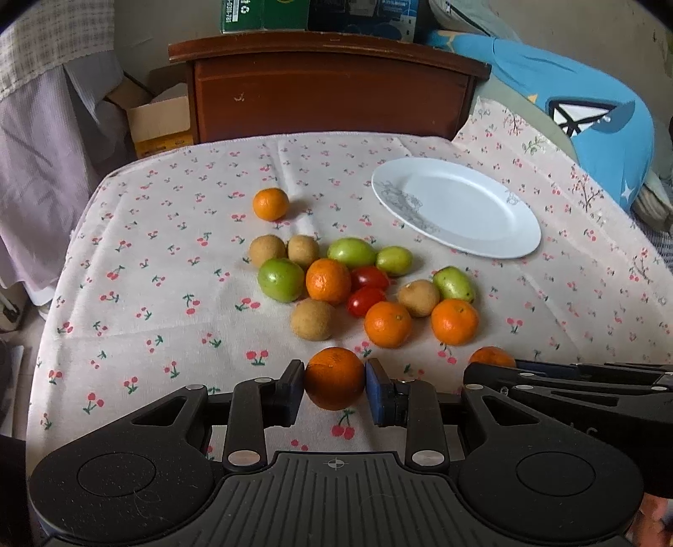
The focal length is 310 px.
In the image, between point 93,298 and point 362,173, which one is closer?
point 93,298

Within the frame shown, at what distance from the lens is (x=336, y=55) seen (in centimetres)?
34.8

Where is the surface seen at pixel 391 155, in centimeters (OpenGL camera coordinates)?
(7.8, 19.5, -41.9)

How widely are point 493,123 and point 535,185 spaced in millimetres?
134

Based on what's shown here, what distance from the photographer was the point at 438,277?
224mm

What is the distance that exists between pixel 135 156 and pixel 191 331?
0.512 meters

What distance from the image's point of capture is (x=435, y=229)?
283 millimetres

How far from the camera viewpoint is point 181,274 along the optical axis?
0.227 m

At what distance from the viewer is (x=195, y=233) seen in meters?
0.265

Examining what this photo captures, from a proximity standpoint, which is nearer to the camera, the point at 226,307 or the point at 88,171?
the point at 226,307

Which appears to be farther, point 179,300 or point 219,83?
point 219,83

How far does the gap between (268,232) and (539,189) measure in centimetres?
36.9

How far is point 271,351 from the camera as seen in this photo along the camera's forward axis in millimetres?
192

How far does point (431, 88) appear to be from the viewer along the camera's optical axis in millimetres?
417

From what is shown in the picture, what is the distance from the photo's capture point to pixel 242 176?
342 millimetres

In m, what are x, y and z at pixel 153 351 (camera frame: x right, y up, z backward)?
(-0.121, -0.040, -0.179)

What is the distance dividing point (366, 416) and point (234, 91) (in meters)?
0.425

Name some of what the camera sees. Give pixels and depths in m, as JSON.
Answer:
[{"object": "white plate", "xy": [454, 211], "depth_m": 0.324}]
